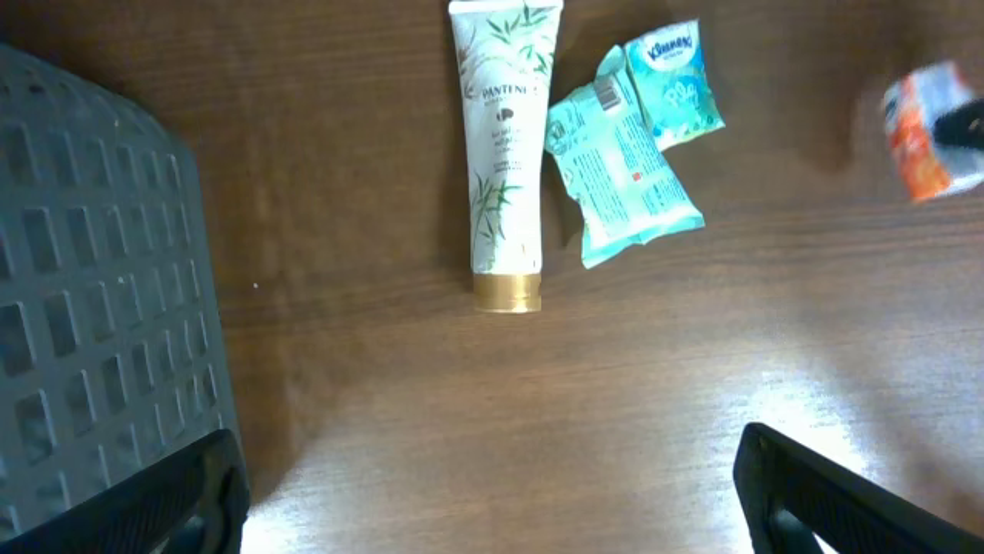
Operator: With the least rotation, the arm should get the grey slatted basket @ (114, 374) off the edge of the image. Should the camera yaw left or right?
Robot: right
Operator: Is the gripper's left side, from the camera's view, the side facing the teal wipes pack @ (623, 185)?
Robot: no
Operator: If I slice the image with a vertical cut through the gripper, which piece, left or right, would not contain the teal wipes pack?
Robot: left
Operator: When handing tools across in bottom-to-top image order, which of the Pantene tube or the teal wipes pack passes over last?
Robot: the Pantene tube
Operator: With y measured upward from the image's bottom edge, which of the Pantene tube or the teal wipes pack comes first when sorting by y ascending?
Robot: the teal wipes pack
